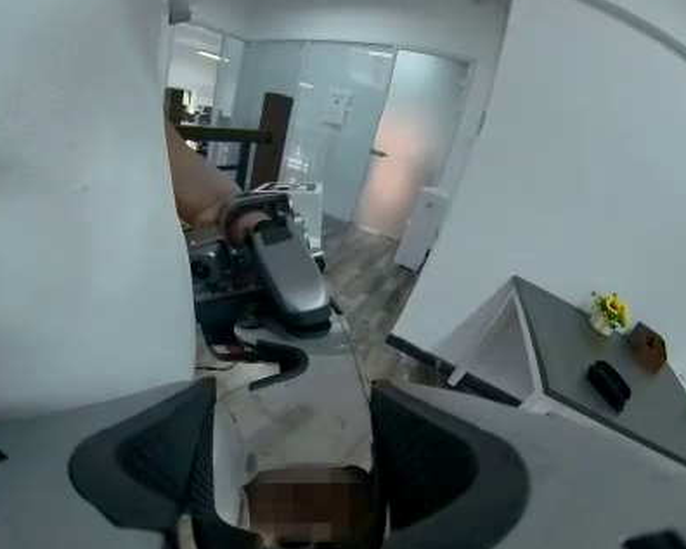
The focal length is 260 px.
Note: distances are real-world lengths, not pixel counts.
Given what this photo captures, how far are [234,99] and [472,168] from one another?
13.918 feet

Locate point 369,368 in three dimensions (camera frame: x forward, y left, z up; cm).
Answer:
(153.3, -16.6, -54.7)

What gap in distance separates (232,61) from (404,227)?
376.5cm

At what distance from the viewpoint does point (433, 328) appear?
1.576 m

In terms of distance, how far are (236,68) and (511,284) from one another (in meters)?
4.723

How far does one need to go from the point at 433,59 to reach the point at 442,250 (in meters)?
2.590

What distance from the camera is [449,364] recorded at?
5.303 ft

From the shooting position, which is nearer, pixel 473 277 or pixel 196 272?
pixel 196 272

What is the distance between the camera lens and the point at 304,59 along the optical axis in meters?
3.001

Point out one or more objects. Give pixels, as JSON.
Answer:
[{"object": "grey desk", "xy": [598, 406]}]

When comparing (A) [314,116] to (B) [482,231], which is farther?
(A) [314,116]

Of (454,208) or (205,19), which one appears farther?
(205,19)

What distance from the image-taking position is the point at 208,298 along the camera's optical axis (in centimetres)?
19.9

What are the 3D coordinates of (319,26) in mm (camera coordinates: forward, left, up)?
(2683, 160, 3324)

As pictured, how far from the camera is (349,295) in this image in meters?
2.127

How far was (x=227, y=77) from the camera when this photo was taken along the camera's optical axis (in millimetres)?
3293

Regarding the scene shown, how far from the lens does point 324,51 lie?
2.855 meters

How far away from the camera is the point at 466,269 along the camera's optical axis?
1378 mm
